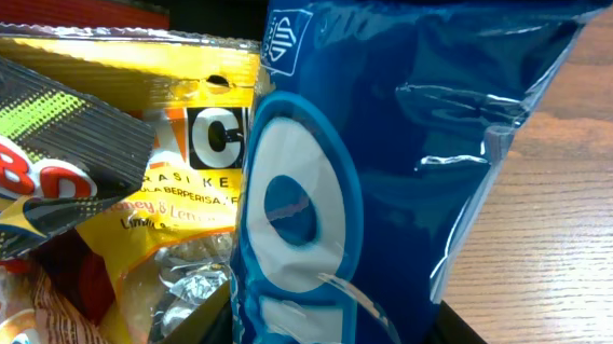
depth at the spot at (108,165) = 0.11 metres
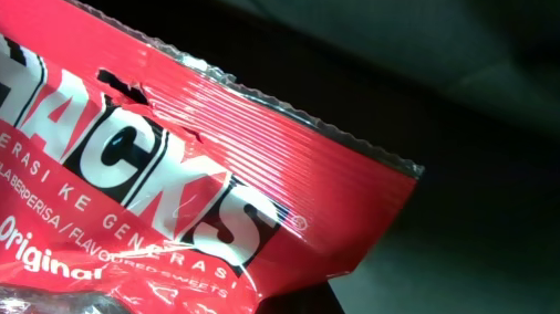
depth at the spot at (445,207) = 0.11 metres
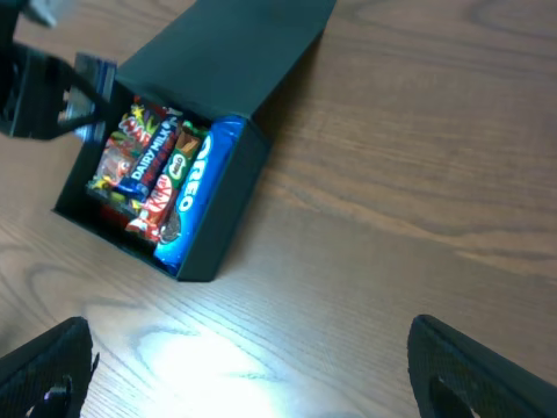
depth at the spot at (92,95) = 0.32 metres
